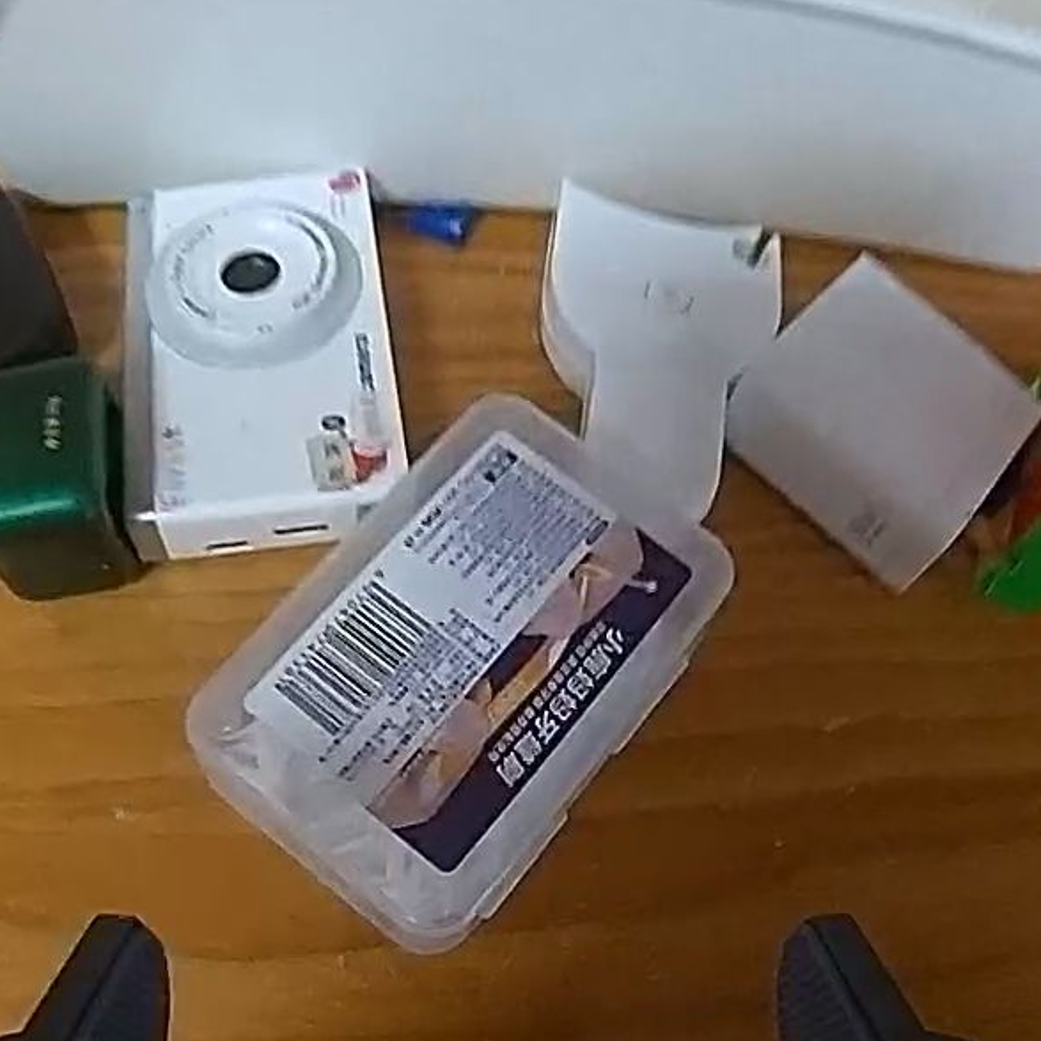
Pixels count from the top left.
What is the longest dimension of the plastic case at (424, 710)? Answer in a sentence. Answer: Based on the photo, the length of the plastic case at (424, 710) is estimated at 8.9 centimeters.
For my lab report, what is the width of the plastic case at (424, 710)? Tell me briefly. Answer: The width of the plastic case at (424, 710) is 5.7 centimeters.
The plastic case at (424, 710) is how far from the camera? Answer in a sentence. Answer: The z-distance from the camera to the plastic case at (424, 710) is 17.6 centimeters.
